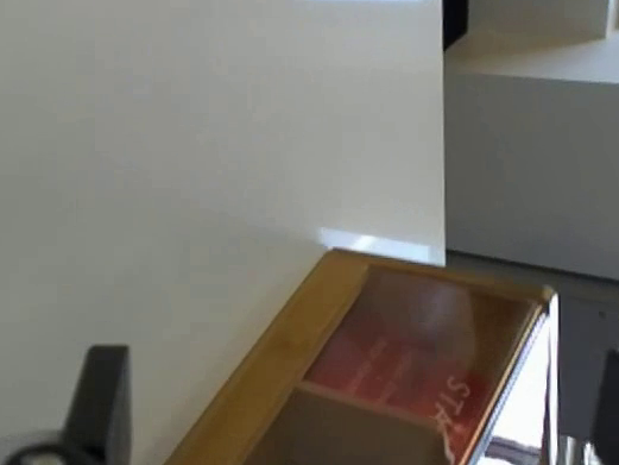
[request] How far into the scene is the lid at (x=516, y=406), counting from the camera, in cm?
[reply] 34.8
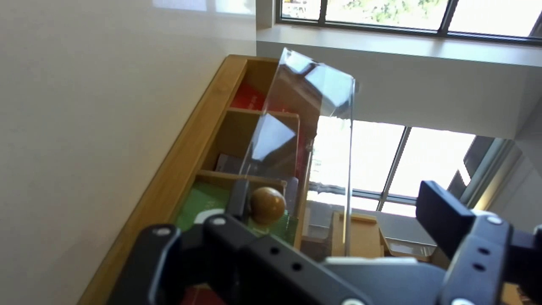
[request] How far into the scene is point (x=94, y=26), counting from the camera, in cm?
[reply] 12.5
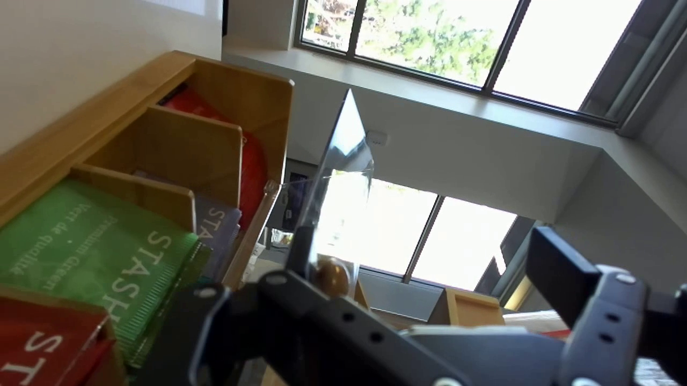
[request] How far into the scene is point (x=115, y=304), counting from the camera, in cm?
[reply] 14.9
